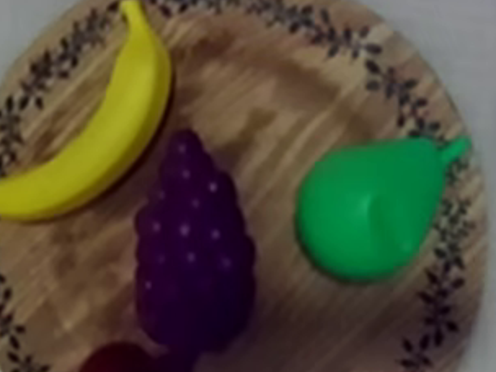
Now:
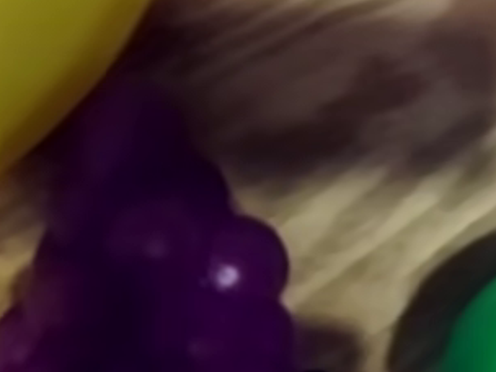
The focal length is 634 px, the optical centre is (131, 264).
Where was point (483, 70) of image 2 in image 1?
[297, 101]
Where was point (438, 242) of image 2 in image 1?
[301, 175]
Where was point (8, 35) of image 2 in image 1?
[119, 118]
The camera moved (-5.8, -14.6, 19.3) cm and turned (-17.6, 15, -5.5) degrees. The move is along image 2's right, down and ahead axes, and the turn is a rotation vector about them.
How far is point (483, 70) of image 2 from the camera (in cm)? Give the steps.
Same point in image 1: (297, 101)
Lens distortion: too large to triangulate
Estimated depth ≈ 12.1 cm
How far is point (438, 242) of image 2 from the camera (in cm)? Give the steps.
Same point in image 1: (301, 175)
Lens distortion: too large to triangulate
Estimated depth ≈ 14.0 cm
